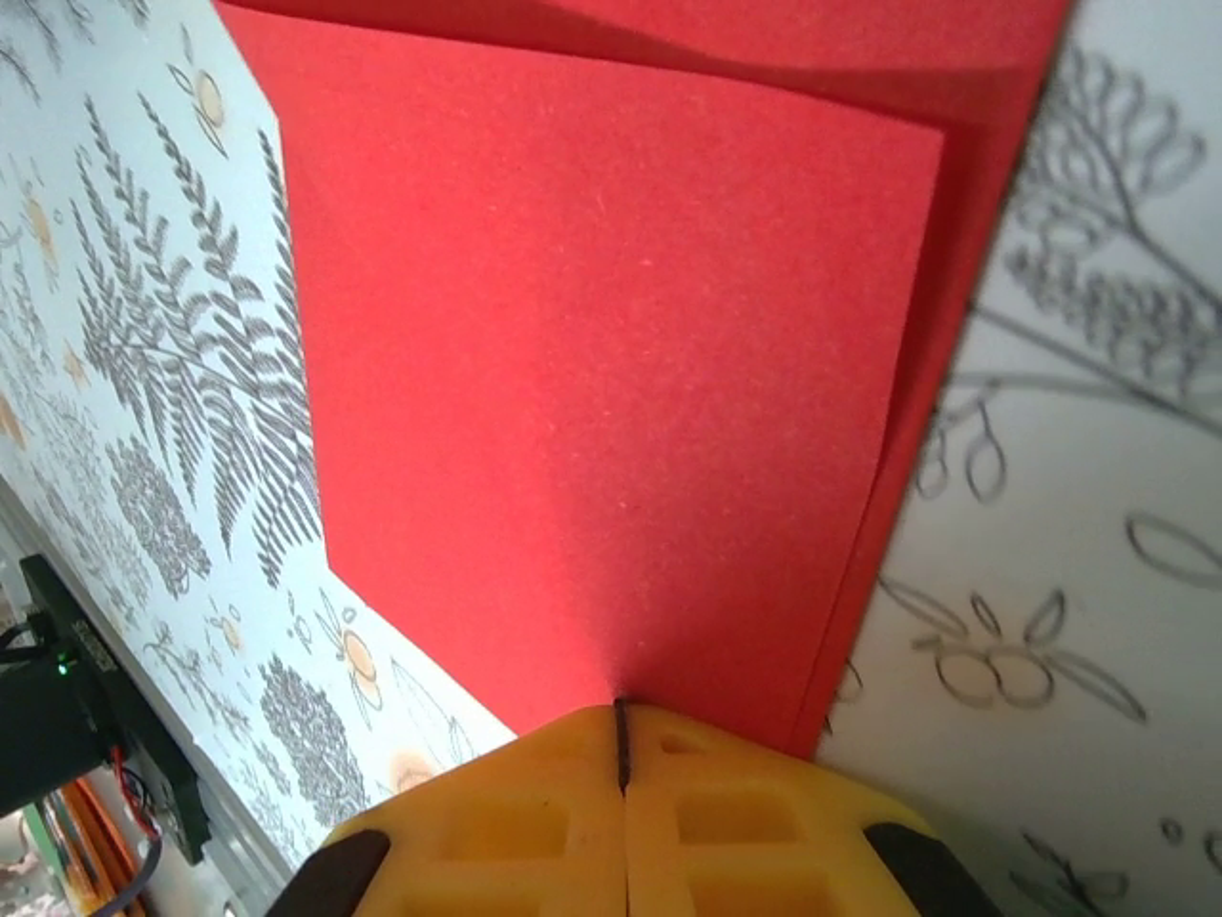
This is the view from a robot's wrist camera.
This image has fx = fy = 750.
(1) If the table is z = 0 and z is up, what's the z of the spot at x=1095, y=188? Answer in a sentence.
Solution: Its height is 0 millimetres.
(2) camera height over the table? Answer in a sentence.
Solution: The camera is at 55 millimetres.
